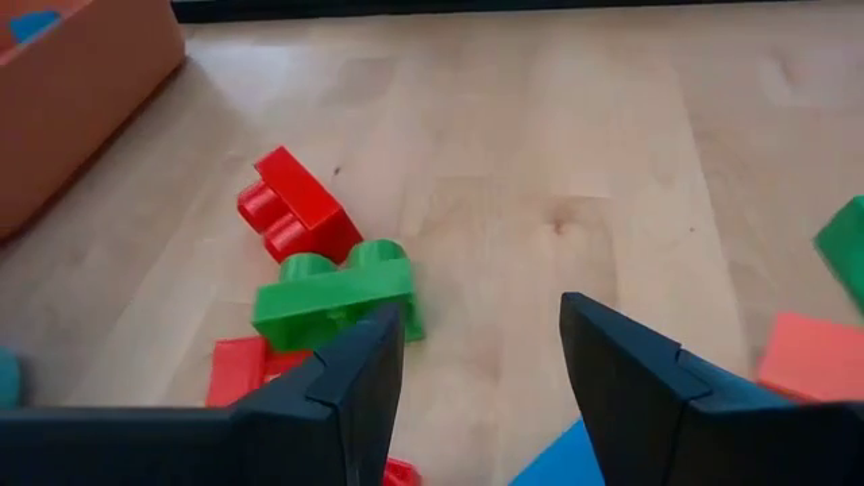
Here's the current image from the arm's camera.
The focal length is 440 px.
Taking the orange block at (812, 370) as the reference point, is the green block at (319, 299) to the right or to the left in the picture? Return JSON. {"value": "left"}
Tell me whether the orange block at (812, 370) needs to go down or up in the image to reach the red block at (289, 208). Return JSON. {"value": "up"}
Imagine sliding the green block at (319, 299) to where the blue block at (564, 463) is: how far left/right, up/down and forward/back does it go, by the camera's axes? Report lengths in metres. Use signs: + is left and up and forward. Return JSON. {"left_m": -0.09, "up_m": -0.05, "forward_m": -0.03}
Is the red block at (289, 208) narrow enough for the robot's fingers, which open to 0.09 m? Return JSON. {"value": true}
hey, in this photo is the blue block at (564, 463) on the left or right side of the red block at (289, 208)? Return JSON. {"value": "right"}
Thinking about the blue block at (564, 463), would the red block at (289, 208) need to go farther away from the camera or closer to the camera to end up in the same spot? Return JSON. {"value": "closer"}
